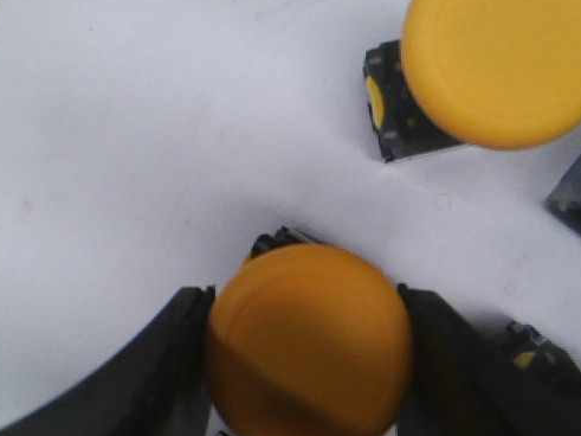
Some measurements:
distance from camera to the spot at pixel column 8, row 23?
a) 181 millimetres
b) 86 millimetres
c) 124 millimetres
d) 59 millimetres
-> a
Which is nearer to us in this shot, the spot at pixel column 481, row 264 or the spot at pixel column 555, row 366?
a) the spot at pixel column 555, row 366
b) the spot at pixel column 481, row 264
-> a
Report the depth value at the spot at pixel column 439, row 142.
a) 309 millimetres
b) 145 millimetres
c) 68 millimetres
d) 32 millimetres
-> b
Which has the larger distance to the camera, the spot at pixel column 369, row 383 or the spot at pixel column 175, row 258?
a) the spot at pixel column 369, row 383
b) the spot at pixel column 175, row 258
-> b
